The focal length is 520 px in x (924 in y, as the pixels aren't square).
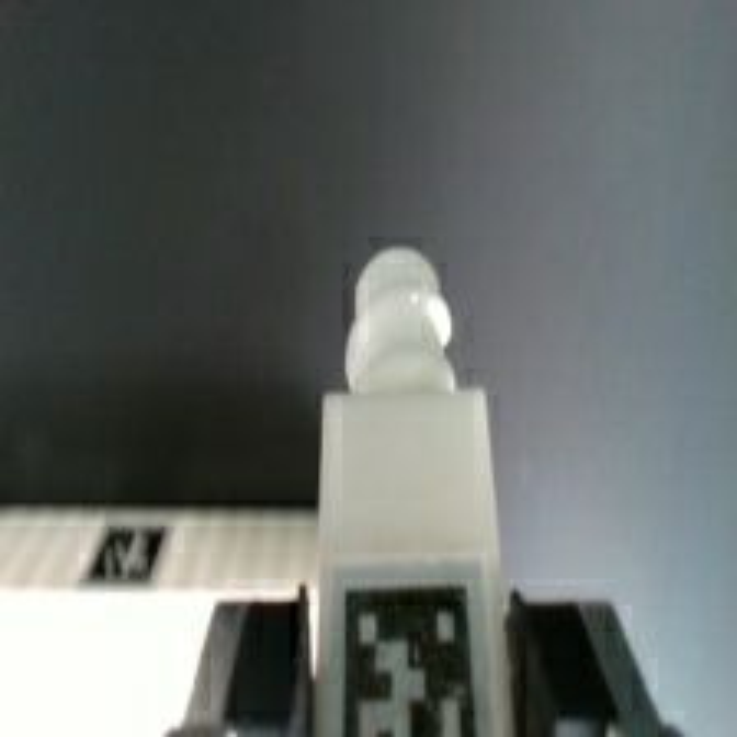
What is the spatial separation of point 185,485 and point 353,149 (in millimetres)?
92

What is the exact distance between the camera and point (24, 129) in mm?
164

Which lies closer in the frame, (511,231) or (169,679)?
(511,231)

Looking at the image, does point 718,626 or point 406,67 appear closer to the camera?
point 406,67

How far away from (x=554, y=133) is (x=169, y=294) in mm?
133

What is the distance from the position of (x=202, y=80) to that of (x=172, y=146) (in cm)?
1.6

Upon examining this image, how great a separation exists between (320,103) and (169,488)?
0.316 ft

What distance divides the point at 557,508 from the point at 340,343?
0.311ft

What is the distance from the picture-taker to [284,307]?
0.591 feet

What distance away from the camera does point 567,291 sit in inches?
7.33

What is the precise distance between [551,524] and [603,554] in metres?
0.025

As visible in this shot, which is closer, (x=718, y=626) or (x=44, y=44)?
(x=44, y=44)

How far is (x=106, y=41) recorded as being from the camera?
16.0 centimetres

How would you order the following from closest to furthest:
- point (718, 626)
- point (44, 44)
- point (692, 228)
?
point (44, 44) < point (692, 228) < point (718, 626)

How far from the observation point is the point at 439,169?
17.5 centimetres

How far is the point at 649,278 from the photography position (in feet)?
0.616

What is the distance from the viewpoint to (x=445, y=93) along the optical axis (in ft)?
0.557

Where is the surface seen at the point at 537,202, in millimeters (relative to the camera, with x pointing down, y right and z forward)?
(-31, 56, 179)

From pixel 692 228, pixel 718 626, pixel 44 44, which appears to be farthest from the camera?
pixel 718 626

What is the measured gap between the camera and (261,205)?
17.3 cm

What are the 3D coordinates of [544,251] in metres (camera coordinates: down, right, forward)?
(-0.022, 0.060, 0.183)

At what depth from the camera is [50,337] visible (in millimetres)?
178

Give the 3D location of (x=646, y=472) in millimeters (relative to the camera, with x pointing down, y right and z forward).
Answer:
(24, 108, 206)
